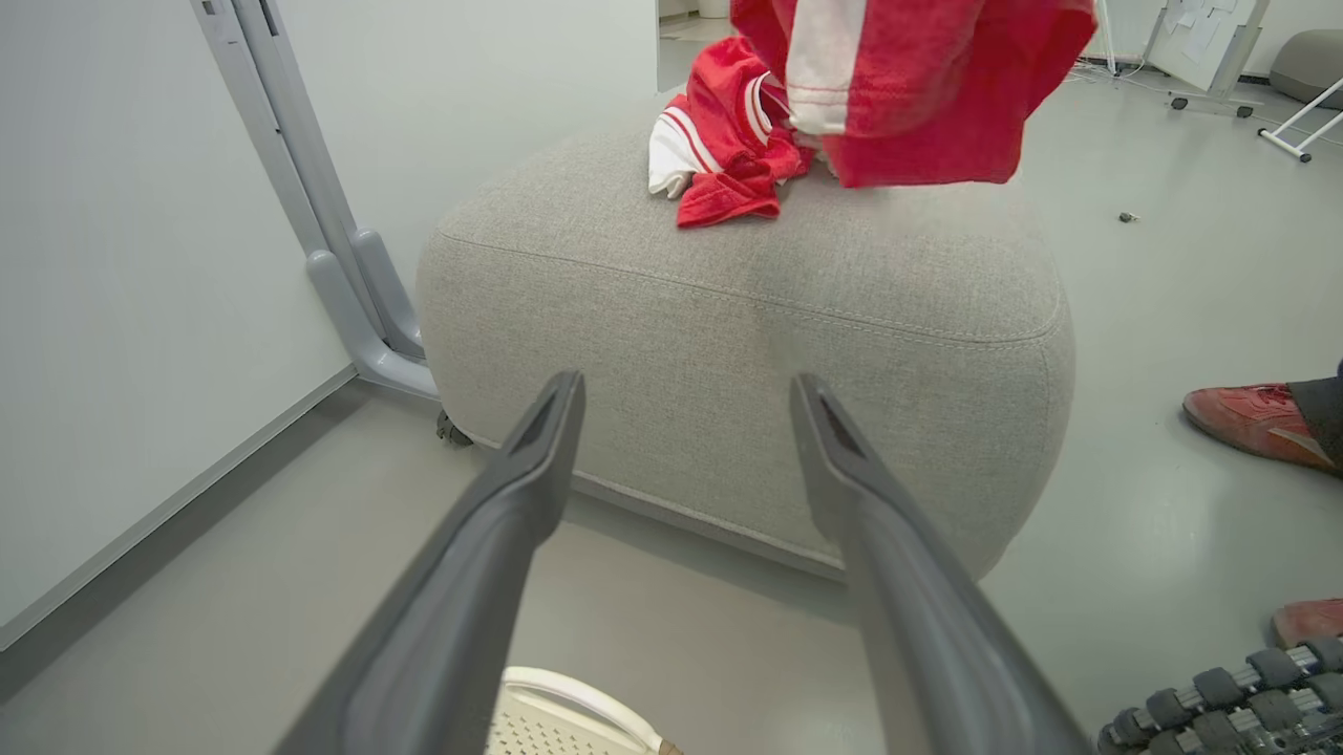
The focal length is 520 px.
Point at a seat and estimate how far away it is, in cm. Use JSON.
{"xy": [733, 345], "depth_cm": 35.5}
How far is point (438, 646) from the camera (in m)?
0.058
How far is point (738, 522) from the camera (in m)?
0.439
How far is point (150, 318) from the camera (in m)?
0.469
